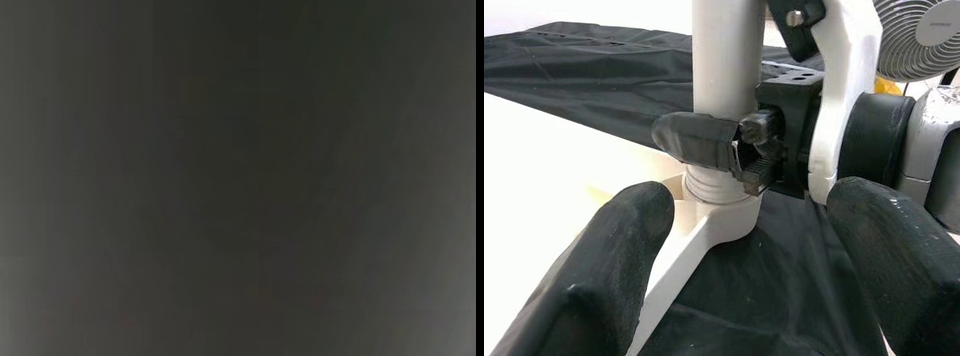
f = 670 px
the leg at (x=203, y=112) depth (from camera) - 4.9 centimeters
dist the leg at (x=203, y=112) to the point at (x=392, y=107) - 1.4 centimeters
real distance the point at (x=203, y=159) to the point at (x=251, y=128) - 0.4 centimeters
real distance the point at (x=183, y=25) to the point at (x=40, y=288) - 2.8 centimeters
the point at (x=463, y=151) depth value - 5.7 centimeters
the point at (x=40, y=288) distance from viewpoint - 5.8 centimeters
